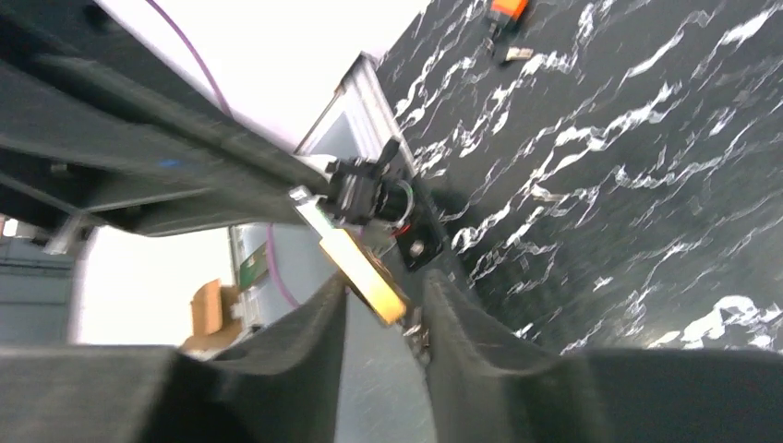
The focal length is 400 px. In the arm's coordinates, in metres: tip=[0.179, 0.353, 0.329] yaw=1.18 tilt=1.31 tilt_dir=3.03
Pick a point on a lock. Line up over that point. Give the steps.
Lock: pixel (365, 268)
Spot straight below the gripper: (632, 317)
Error right in the image: about 0.019 m, after correcting for the viewing angle (in raw pixels, the point is left of the landing spot)
Error up in the image: about -0.003 m
Image right, in the arm's axes = (cos(yaw), sin(yaw)) = (cos(1.18), sin(1.18)) = (0.381, 0.925)
Image up, in the arm's axes = (-sin(yaw), cos(yaw)) = (-0.925, 0.381)
Move = error right * image right + error up * image up = 0.019 * (0.381, 0.925) + (-0.003) * (-0.925, 0.381) = (0.010, 0.016) m
Target = tip + move = (0.179, 0.353) + (0.010, 0.016) = (0.189, 0.369) m
Length of the move = sqrt(0.010^2 + 0.016^2) = 0.019 m
Already lined up (within 0.02 m)? 0.019 < 0.02, so yes
